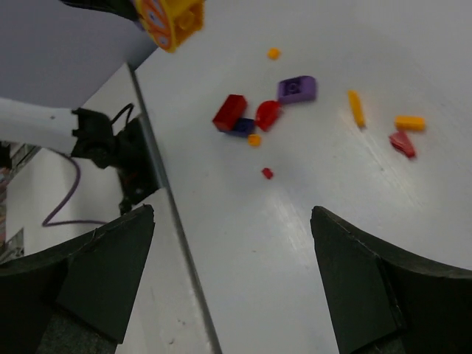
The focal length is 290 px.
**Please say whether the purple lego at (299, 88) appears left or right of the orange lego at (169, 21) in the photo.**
right

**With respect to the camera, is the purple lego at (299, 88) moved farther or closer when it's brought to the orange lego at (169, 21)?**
closer

